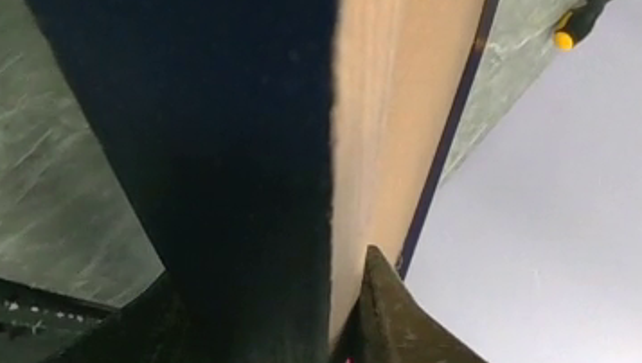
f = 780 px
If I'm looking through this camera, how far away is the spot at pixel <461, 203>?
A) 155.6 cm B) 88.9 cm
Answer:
B) 88.9 cm
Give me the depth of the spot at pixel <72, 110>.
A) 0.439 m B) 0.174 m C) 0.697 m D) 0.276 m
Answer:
D) 0.276 m
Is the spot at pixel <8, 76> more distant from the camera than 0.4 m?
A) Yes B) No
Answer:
B) No
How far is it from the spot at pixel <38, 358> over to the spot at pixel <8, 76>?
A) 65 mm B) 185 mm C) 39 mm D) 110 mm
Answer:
B) 185 mm
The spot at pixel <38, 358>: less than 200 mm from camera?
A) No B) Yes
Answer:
A) No
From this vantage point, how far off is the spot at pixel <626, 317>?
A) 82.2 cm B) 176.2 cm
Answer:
A) 82.2 cm
